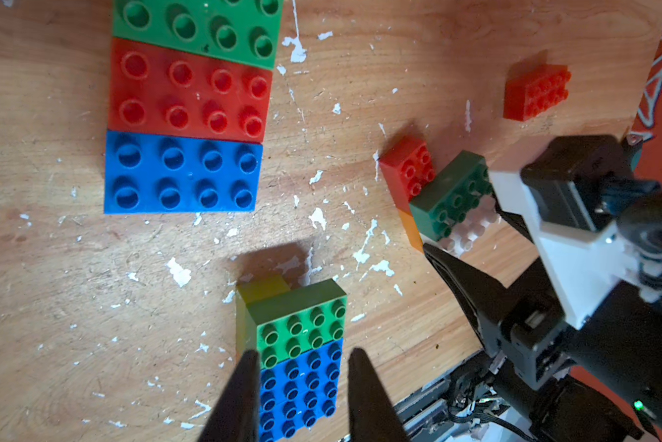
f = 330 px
Q: Would panning the wrist camera slightly right bring the dark green lego brick at (187, 6) nearer the image centre?
A: no
Q: If you covered the right half of this photo with your hand, would most of the dark green lego brick at (187, 6) still be visible?
A: yes
